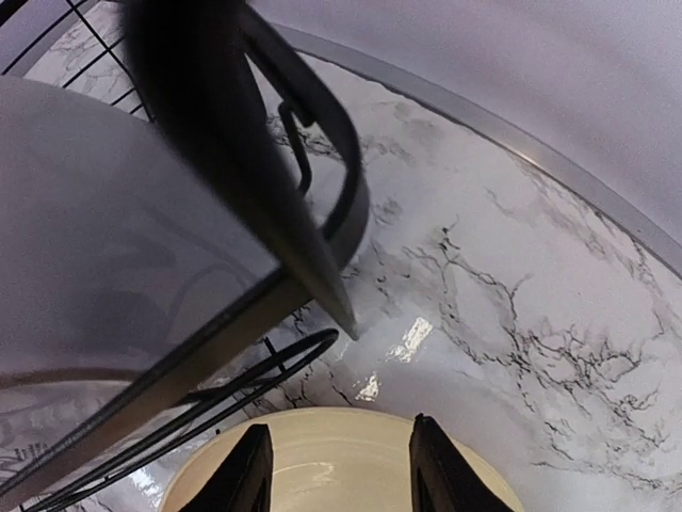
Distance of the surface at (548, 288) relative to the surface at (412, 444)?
0.139 m
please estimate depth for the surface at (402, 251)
0.204 m
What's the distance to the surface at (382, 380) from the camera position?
0.183 m
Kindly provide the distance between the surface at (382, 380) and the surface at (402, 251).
0.072 m
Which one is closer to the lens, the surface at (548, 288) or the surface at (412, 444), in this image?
the surface at (412, 444)
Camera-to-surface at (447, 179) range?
0.215 m
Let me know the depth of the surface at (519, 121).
0.217 m
